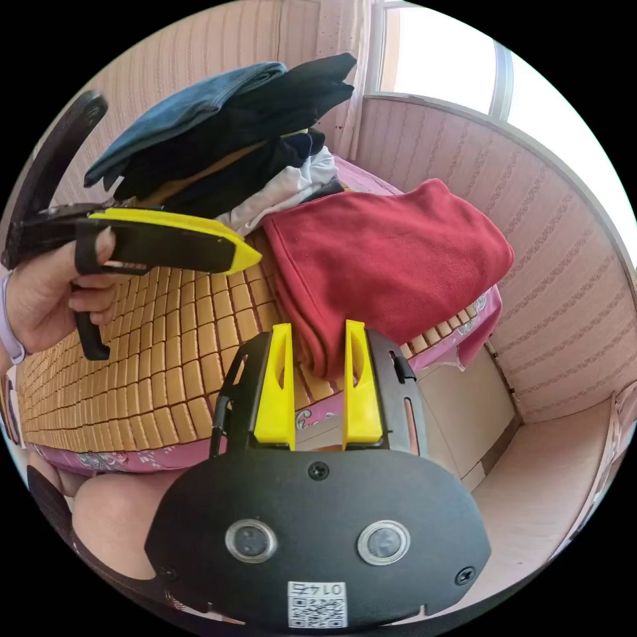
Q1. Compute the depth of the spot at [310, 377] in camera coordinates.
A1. approximately 15.7 centimetres

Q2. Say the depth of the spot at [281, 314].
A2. approximately 18.9 centimetres

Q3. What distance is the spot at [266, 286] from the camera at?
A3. approximately 20.6 centimetres

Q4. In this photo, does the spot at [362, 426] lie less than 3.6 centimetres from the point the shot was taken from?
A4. no

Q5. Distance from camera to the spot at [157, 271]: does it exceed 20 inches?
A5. no

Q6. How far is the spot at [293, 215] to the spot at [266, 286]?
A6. approximately 9.8 centimetres

